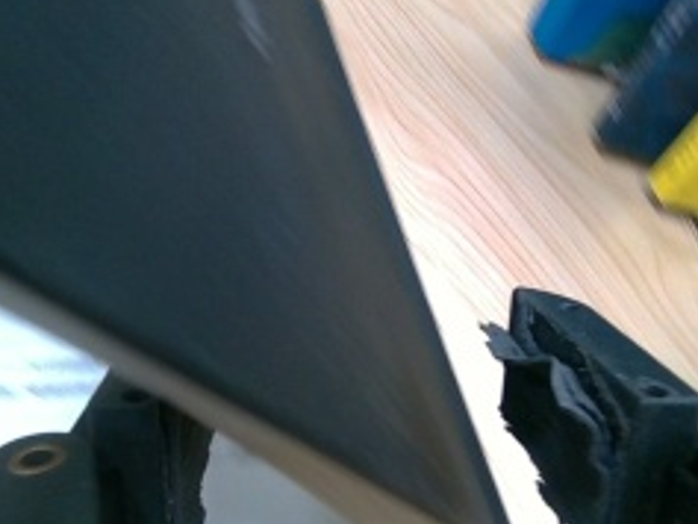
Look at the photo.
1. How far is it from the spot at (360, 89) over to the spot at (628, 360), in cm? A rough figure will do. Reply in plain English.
Roughly 21cm in a straight line.
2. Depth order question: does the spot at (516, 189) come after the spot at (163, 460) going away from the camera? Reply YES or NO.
YES
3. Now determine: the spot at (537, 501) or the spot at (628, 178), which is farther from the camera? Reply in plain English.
The spot at (628, 178), it's more distant.
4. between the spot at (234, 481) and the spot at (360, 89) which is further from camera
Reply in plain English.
the spot at (360, 89)
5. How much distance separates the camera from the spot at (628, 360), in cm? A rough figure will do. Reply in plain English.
Close to 8cm.
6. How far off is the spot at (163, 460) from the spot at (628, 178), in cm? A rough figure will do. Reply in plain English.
Close to 26cm.
